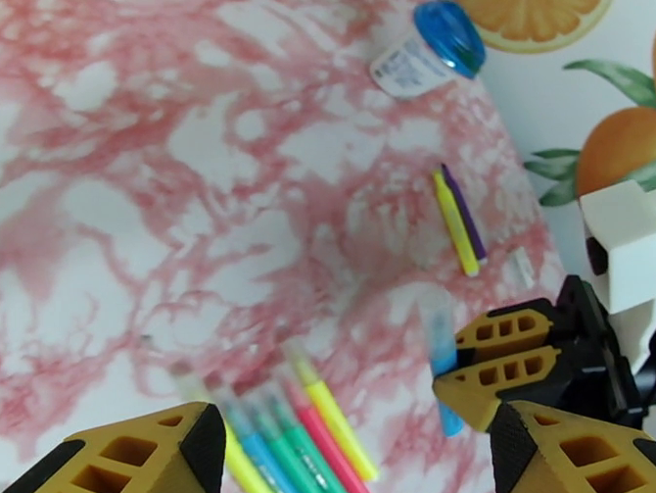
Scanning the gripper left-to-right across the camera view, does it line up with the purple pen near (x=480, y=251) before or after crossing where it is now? after
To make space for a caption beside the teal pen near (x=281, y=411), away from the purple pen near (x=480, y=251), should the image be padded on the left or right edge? left
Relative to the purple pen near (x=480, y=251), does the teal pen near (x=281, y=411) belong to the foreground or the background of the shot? the foreground
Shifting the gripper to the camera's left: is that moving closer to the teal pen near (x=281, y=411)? yes
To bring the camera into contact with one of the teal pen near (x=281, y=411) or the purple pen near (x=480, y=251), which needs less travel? the teal pen
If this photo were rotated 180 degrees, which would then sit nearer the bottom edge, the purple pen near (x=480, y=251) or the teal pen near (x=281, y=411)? the purple pen
